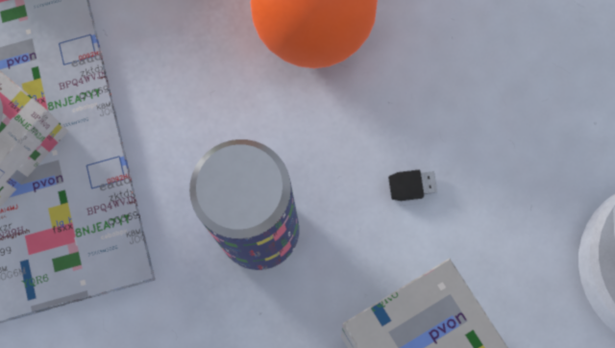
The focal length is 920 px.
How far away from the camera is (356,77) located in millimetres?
627

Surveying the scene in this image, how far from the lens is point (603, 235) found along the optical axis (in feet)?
1.846

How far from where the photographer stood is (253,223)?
469mm

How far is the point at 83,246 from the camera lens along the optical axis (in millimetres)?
595

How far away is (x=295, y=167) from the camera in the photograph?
613 mm

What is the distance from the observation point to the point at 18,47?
24.75 inches

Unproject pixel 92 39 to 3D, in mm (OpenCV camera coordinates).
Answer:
(-148, -92, 628)

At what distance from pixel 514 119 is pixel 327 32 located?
145mm

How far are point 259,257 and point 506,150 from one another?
187 mm

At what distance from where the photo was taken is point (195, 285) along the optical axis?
0.597 meters

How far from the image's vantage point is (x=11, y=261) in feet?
1.949

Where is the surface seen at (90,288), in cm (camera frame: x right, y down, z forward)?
(-14.0, 7.4, 58.9)

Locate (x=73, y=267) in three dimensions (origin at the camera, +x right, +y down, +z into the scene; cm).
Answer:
(-15.2, 6.1, 59.2)

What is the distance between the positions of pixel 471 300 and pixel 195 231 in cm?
20.9

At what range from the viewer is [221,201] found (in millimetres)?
472
